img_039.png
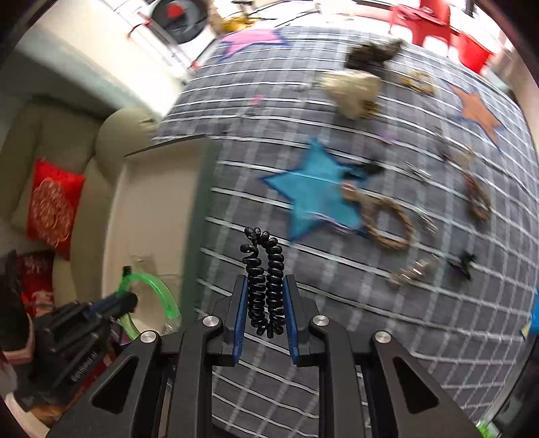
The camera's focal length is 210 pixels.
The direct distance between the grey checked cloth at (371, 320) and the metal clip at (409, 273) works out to 0.06 m.
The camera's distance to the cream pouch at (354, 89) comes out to 0.18 m.
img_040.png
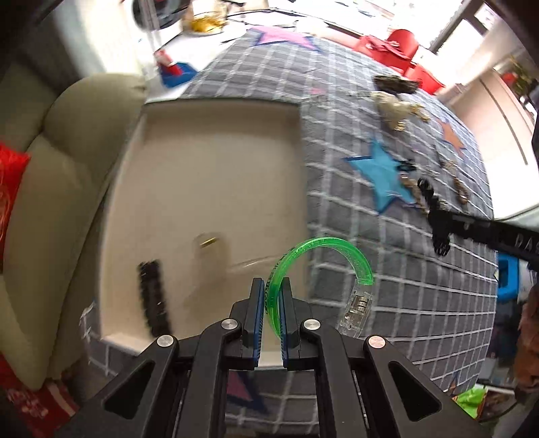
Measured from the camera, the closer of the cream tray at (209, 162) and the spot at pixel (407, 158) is the cream tray at (209, 162).
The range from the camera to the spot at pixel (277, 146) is 0.24 m.
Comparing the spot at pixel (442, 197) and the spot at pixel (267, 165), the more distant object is the spot at pixel (442, 197).
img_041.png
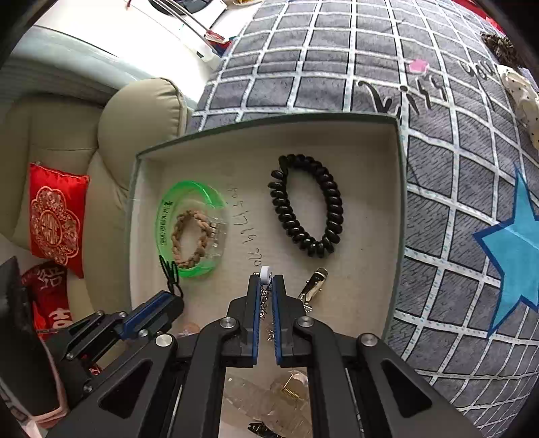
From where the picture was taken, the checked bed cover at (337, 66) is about 0.12 m away.
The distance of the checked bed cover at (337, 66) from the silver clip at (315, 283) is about 0.17 m.
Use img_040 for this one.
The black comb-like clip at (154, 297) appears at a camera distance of 0.18 m.
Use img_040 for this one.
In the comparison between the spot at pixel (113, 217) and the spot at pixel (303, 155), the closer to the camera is the spot at pixel (113, 217).
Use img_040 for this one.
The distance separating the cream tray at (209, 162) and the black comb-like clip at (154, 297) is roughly 0.16 m.
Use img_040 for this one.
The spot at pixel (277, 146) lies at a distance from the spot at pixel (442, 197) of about 0.31 m.
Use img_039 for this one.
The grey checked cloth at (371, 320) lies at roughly 0.18 m from the camera.
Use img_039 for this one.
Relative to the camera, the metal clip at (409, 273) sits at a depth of 0.17 m.
